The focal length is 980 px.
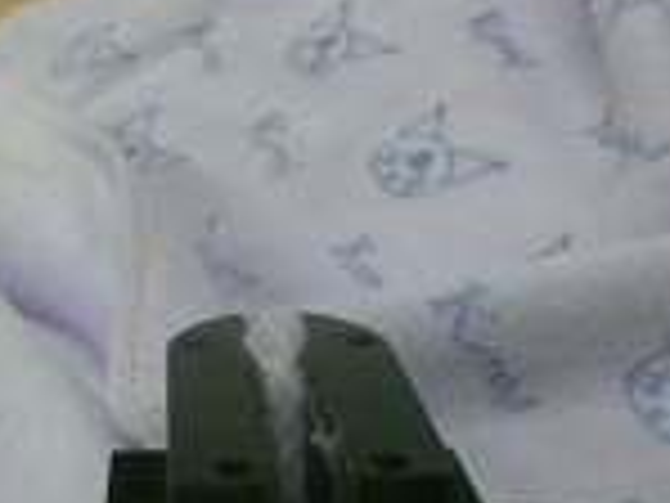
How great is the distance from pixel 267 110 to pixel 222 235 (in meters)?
0.04

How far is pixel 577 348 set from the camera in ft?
0.58

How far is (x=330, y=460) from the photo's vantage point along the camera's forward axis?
8.2cm

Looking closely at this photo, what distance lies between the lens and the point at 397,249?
0.695 feet

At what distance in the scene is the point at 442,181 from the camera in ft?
0.73

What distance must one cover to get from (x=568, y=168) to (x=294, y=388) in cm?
13.3

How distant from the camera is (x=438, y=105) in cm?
23.9

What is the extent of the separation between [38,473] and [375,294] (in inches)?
2.79

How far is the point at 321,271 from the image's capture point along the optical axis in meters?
0.21

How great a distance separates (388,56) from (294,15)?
0.04 m

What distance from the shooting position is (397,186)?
8.82 inches

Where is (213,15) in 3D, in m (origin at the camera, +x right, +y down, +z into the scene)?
(-0.036, -0.068, 0.290)

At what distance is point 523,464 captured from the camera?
0.554 feet

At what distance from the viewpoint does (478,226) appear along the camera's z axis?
0.691 feet

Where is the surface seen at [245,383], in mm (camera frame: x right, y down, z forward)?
(-9, 13, 94)

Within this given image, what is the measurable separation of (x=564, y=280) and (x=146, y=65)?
0.15 m

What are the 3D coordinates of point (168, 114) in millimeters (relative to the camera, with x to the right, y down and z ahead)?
(-45, -37, 264)

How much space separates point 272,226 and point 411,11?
3.12 inches
